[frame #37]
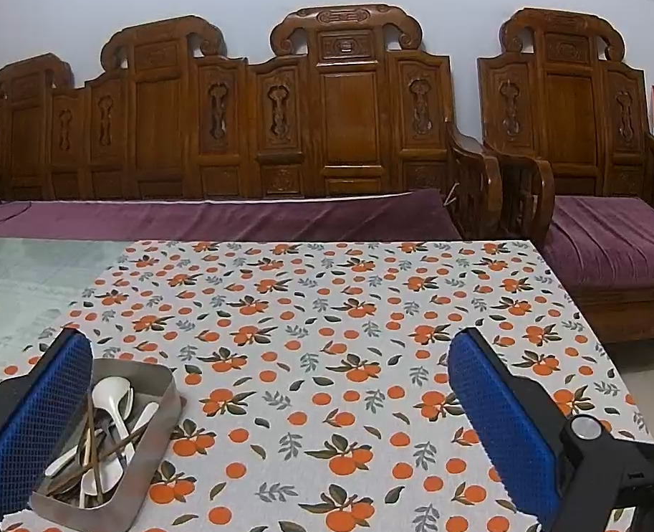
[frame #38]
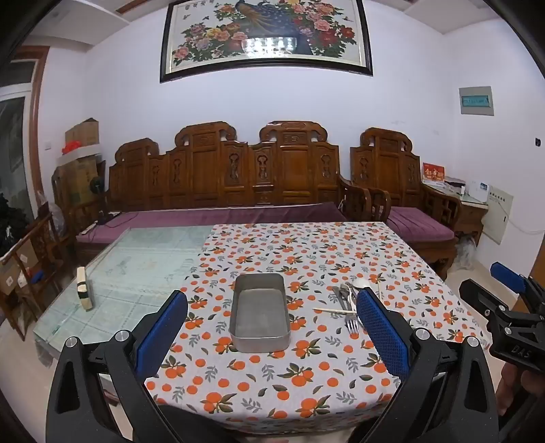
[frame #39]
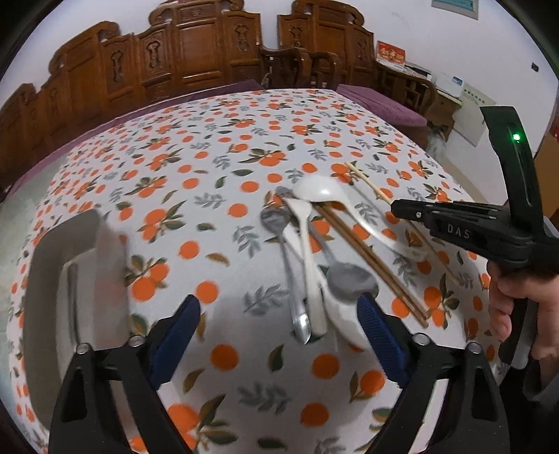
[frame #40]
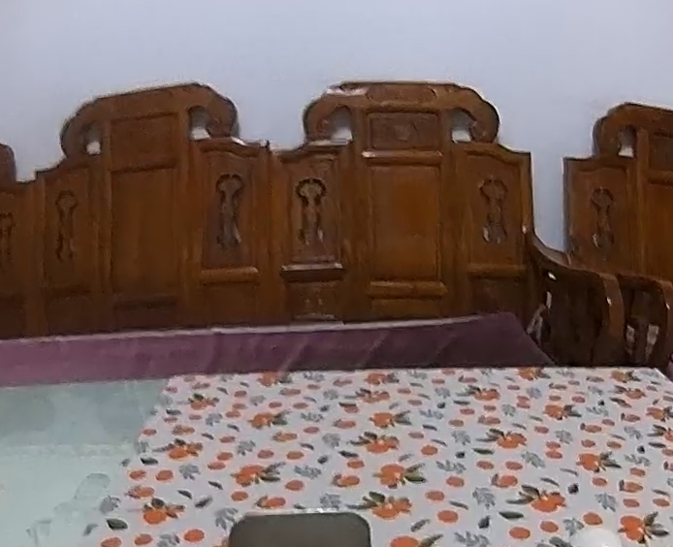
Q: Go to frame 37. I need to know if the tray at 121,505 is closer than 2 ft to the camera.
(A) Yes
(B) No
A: A
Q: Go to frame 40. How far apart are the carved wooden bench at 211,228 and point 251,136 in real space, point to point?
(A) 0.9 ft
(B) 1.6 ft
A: A
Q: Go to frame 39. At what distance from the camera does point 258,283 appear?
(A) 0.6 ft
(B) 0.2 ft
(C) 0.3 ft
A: A
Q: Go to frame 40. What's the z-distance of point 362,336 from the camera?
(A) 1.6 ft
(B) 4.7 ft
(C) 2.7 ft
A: B
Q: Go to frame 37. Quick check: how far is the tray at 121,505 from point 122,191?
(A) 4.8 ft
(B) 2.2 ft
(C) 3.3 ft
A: A
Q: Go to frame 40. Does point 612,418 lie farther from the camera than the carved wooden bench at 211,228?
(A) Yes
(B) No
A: B
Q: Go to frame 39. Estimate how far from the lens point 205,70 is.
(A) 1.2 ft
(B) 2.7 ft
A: B
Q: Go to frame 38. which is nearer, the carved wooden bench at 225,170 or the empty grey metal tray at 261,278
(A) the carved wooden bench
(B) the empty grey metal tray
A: B
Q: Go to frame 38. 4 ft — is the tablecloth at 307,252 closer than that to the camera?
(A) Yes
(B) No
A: A
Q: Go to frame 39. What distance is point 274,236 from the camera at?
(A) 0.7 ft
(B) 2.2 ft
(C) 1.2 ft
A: A
